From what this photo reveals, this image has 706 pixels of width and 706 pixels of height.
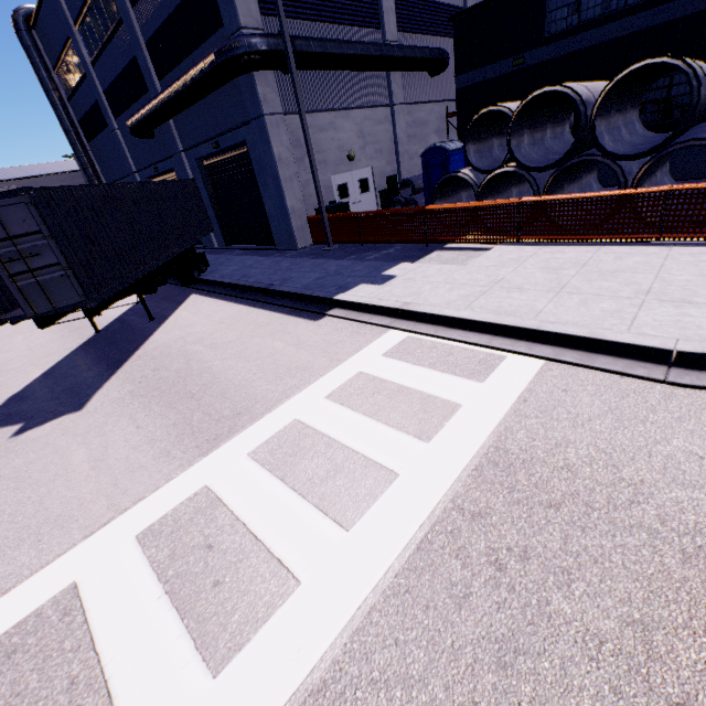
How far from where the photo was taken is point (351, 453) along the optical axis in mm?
4262

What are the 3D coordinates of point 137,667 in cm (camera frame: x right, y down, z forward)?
(-165, 241, 270)

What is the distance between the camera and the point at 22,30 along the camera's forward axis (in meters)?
23.7

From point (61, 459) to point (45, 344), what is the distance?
24.7ft

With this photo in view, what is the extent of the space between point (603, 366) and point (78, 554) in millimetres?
6601

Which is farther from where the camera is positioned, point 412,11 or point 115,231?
point 412,11

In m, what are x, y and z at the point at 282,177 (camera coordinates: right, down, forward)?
(-2.84, -7.14, 14.33)

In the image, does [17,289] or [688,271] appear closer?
[688,271]

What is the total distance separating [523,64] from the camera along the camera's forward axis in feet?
49.2

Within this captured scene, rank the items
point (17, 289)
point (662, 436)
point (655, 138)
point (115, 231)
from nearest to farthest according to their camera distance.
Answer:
point (662, 436)
point (17, 289)
point (115, 231)
point (655, 138)

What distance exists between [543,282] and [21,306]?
10.4m

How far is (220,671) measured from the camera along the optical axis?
2582 millimetres

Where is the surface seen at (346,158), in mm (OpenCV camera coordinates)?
(-288, -9230, 16734)

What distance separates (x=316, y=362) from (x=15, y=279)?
6.18 m

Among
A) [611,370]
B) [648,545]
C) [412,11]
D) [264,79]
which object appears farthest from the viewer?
[412,11]

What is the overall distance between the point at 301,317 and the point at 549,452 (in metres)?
6.25

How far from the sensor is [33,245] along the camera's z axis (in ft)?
22.7

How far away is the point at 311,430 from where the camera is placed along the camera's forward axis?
479 cm

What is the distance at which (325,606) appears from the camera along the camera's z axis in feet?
9.30

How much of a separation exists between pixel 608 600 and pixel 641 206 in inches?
336

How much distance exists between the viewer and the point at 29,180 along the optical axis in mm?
42344

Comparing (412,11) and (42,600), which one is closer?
(42,600)

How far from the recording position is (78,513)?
13.9 feet
